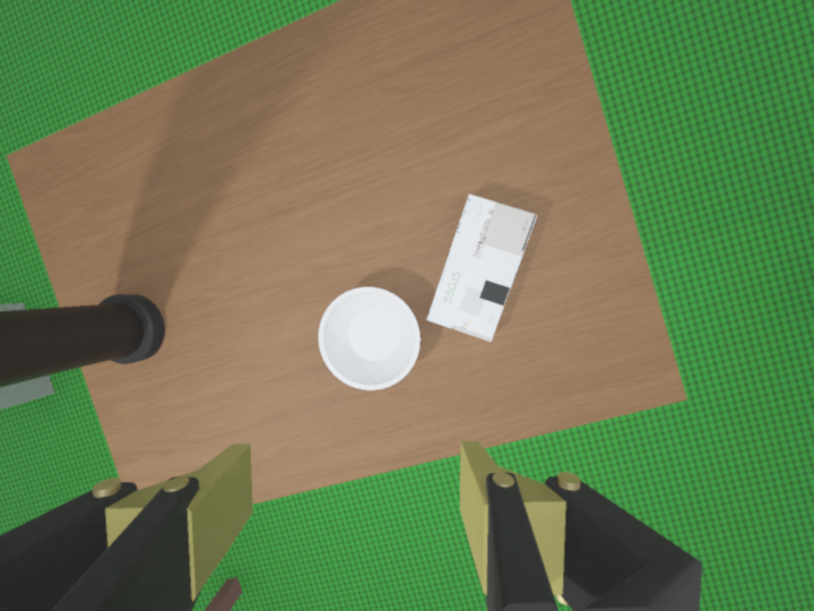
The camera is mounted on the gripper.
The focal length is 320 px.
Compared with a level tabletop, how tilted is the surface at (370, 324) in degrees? 0°
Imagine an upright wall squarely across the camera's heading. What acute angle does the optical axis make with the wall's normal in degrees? 82°
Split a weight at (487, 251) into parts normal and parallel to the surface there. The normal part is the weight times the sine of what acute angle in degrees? 90°
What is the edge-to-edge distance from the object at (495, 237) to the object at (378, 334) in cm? 1.2 cm
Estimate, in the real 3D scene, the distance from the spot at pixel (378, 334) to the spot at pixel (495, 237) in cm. 17.0 cm
